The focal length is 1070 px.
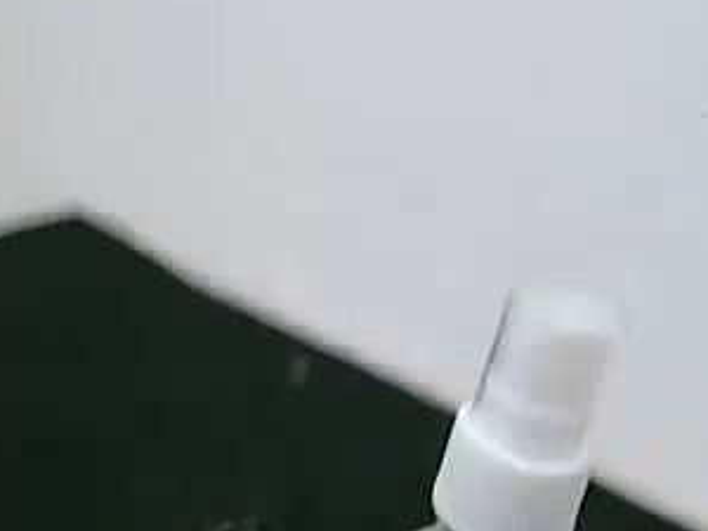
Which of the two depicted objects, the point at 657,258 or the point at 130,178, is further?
the point at 130,178

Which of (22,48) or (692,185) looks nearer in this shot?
(692,185)

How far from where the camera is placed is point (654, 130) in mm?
369

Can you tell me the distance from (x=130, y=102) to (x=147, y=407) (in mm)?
196

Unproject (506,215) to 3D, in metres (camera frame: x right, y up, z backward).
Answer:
(0.058, 0.019, -0.410)

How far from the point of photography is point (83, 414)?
0.351 m

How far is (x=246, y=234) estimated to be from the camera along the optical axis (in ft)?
1.590

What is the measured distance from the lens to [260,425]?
0.366 m

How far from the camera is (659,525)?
360 mm

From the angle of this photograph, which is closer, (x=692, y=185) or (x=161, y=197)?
(x=692, y=185)

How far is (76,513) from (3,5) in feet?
1.063

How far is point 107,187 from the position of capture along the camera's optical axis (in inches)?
21.05

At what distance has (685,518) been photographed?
0.387 m

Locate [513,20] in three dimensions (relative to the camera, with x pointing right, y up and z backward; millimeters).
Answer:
(57, 87, -390)

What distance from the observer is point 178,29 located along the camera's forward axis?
0.482 m

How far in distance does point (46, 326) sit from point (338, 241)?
12.6 cm

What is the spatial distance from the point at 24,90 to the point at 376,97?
0.214 metres

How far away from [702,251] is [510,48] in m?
0.100

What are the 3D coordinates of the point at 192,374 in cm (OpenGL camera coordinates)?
(-5.9, -3.9, -38.8)

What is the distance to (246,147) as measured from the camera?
18.68 inches

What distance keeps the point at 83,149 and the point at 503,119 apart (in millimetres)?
234
